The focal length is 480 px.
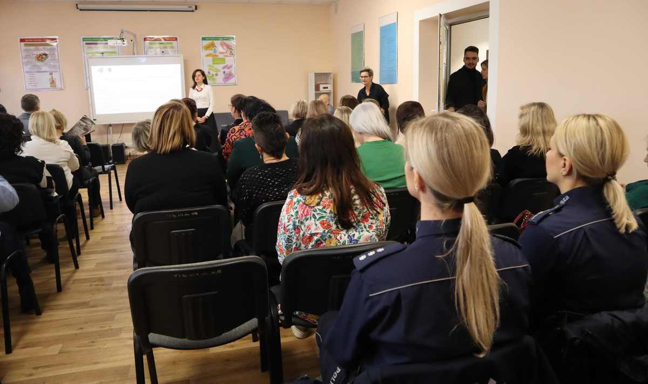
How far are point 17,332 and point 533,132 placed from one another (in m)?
3.19

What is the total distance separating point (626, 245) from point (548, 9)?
309 centimetres

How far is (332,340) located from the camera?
1.12 m

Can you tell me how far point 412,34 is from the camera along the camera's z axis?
6215 mm

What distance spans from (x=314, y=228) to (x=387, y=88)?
570 centimetres

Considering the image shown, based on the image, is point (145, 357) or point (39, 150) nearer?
point (145, 357)

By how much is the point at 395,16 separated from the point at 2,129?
518 centimetres

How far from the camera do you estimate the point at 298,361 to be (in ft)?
7.55

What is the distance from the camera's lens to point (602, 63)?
3.39 metres

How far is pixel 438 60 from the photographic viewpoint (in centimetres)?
614

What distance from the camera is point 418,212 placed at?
2.68 metres

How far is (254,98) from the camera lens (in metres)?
4.39

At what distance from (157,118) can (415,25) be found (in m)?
4.43

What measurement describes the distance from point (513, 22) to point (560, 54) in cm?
66

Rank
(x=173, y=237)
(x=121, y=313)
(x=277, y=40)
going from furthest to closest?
(x=277, y=40), (x=121, y=313), (x=173, y=237)

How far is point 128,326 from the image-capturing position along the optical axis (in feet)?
8.71

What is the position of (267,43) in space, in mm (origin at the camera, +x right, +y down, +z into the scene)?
(-1081, -2839, 9242)

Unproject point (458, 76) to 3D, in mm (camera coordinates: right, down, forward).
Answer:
(1552, -1333, 5582)

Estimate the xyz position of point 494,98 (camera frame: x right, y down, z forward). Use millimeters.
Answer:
(1616, -886, 4562)

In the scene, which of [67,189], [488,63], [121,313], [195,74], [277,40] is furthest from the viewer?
[277,40]

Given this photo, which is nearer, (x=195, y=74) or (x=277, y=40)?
(x=195, y=74)

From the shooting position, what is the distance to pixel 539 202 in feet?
9.32

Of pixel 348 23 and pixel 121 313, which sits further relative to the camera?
pixel 348 23
